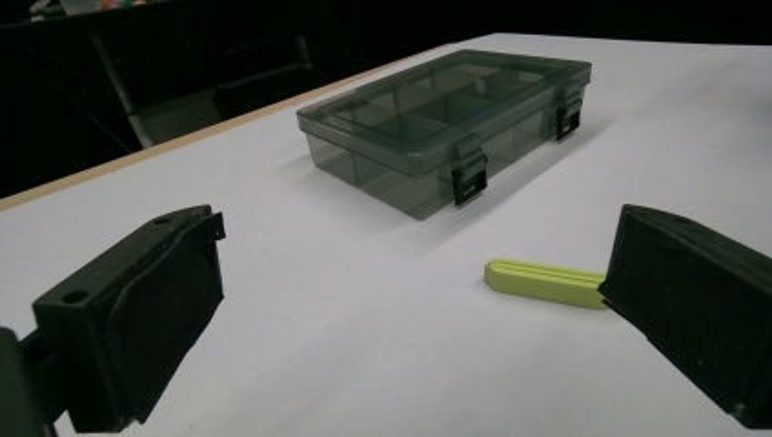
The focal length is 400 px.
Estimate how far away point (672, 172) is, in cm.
25.4
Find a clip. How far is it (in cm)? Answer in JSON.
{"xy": [545, 281], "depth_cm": 17.3}
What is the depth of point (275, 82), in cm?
137.7
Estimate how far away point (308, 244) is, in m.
0.238
